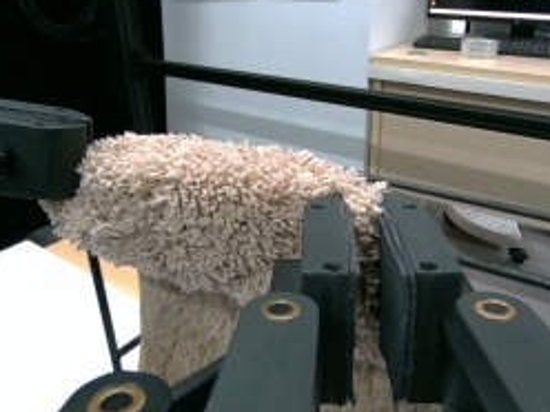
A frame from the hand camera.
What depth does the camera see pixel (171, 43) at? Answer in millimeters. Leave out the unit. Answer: 1803
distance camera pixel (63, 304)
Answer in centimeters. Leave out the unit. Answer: 58.8
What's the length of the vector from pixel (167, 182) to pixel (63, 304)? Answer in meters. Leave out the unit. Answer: 0.518
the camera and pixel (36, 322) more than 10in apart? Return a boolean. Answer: true
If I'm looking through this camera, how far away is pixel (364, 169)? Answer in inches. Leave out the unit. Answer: 59.3
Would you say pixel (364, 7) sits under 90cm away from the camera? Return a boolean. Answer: false
